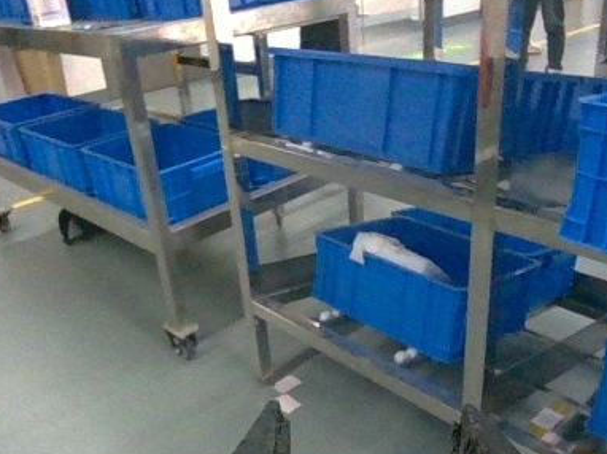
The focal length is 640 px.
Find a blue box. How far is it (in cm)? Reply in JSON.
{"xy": [383, 108], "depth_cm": 111.4}
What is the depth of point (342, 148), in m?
1.216
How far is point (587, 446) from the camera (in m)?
1.275
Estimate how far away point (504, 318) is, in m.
1.405
